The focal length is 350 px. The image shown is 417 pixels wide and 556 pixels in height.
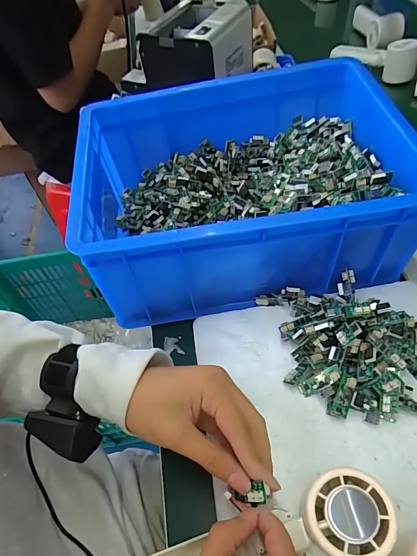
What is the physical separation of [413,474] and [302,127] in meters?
0.413

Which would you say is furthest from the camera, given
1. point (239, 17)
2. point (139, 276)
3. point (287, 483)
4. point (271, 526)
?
point (239, 17)

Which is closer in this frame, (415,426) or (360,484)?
(360,484)

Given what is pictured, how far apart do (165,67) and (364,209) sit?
421 millimetres

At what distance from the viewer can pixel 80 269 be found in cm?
104.2

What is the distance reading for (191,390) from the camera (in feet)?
0.799

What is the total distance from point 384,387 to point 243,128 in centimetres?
36.9

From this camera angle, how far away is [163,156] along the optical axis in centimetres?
50.4

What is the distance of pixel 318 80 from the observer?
45.9 cm

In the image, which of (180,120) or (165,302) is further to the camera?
(180,120)

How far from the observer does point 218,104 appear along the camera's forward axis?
18.57 inches

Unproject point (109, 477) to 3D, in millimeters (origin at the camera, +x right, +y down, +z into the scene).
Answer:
(-108, 219, 350)

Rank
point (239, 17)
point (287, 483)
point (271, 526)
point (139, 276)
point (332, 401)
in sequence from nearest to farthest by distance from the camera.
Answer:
point (271, 526) → point (287, 483) → point (332, 401) → point (139, 276) → point (239, 17)

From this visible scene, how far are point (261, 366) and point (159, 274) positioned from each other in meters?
0.134

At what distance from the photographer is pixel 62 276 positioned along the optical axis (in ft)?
3.428

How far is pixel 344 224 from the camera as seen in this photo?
1.032ft

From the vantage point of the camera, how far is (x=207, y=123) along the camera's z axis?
1.585 ft

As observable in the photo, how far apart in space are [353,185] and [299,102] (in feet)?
0.553

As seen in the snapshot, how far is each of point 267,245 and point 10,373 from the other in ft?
0.829

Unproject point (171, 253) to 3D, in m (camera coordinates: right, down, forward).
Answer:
(-0.032, -0.018, 0.319)

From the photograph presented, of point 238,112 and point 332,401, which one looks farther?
point 238,112

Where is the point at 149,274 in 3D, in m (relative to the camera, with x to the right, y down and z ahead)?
(-0.056, 0.001, 0.339)

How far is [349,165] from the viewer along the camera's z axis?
0.408m
